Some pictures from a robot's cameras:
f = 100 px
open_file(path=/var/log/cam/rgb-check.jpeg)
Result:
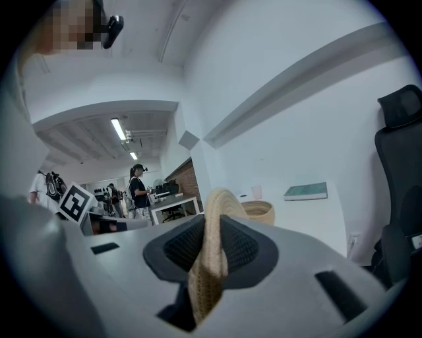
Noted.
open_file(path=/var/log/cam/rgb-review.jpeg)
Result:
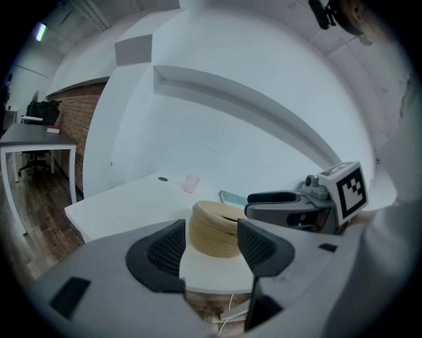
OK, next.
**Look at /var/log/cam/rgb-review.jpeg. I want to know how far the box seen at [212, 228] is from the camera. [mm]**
approximately 210 millimeters

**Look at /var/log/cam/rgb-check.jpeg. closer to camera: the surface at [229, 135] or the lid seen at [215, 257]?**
the lid seen at [215, 257]

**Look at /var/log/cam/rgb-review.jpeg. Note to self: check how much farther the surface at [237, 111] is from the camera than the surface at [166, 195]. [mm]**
approximately 201 millimeters

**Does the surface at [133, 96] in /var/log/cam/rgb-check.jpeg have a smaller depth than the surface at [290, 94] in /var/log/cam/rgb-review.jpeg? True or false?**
false

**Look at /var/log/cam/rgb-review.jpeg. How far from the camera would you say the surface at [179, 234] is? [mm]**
approximately 77 millimeters

